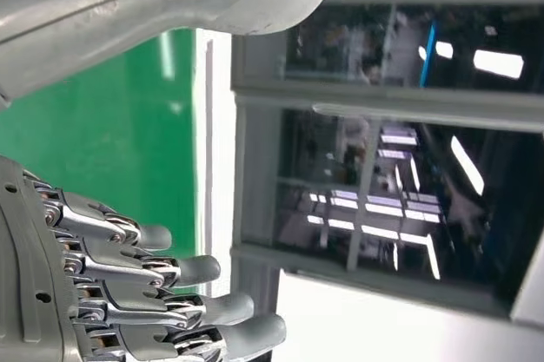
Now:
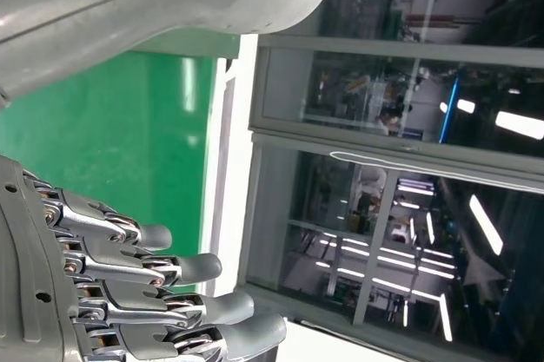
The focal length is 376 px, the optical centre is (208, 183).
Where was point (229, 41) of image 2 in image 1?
hidden
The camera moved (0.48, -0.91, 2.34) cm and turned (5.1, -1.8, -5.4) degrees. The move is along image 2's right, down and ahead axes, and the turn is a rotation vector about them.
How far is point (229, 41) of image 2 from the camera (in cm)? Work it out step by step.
Same point in image 1: hidden, so can't triangulate
Depth by eye ~ 66.2 cm
